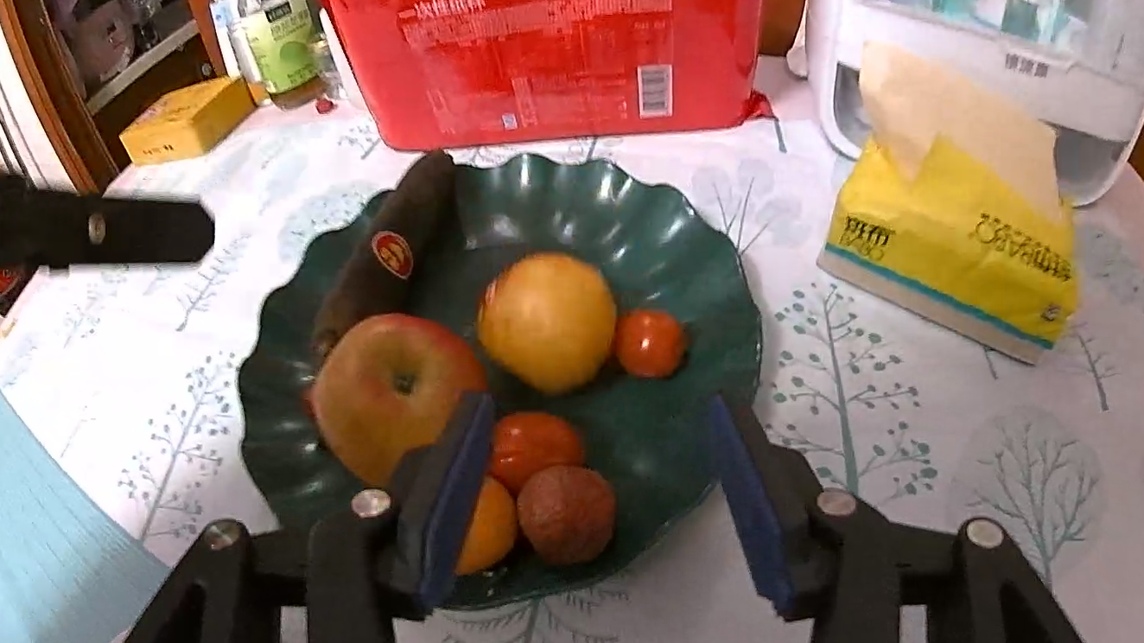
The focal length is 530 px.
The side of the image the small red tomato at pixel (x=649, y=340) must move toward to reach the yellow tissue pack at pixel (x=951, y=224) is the right.
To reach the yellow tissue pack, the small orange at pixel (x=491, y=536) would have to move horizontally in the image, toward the right.
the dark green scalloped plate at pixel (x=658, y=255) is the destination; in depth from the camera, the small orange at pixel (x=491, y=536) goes farther
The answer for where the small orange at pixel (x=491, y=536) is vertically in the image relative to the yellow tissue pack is down.
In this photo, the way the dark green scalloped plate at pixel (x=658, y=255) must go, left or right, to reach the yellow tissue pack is right.
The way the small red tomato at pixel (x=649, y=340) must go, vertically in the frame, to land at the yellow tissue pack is up.
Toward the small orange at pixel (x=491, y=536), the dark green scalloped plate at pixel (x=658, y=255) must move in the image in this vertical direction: down.
